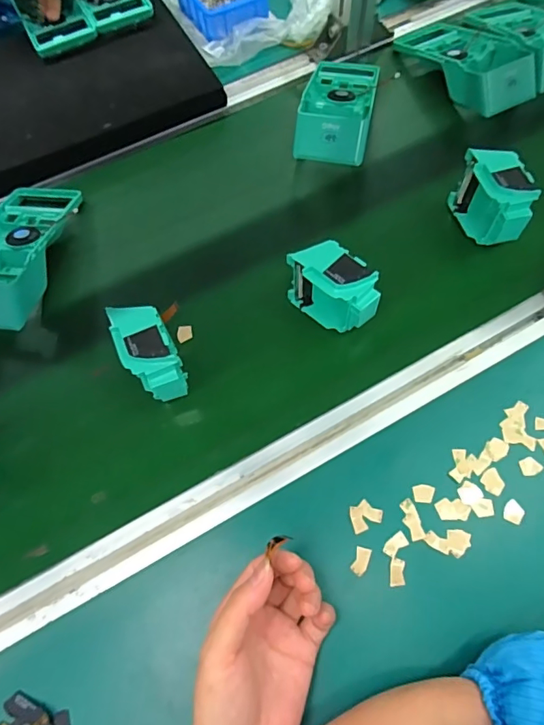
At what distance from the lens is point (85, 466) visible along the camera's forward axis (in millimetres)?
401

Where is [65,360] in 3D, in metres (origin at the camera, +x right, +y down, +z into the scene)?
(-0.201, -0.002, 0.451)

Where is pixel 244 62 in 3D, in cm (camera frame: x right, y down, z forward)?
(-3.6, -40.4, 62.5)

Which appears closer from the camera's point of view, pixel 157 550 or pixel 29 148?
pixel 157 550

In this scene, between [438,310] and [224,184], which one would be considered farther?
[224,184]

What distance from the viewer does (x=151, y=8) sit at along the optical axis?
0.609 metres

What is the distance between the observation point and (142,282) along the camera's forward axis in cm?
49.4

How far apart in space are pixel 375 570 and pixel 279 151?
0.466 m

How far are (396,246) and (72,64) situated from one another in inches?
19.02

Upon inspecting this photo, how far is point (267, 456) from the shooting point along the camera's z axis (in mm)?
400

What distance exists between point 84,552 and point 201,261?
30.1 centimetres

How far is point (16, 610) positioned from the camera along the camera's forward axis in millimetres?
361

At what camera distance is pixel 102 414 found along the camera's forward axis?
41.8 cm

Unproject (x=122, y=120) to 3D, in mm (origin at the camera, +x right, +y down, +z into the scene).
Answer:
(-174, -282, 541)

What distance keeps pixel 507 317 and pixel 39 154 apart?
0.543m

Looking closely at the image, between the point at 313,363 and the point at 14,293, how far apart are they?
0.287 metres

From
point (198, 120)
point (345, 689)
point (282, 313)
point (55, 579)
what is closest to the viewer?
point (345, 689)

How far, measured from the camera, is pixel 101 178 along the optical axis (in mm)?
555

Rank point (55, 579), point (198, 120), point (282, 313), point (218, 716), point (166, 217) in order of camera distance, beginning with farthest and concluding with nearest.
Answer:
point (198, 120) → point (166, 217) → point (282, 313) → point (55, 579) → point (218, 716)

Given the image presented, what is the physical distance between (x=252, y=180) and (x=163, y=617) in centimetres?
45.6

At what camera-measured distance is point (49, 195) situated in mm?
538

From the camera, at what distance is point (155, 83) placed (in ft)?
1.886

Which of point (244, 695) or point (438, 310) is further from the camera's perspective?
point (438, 310)
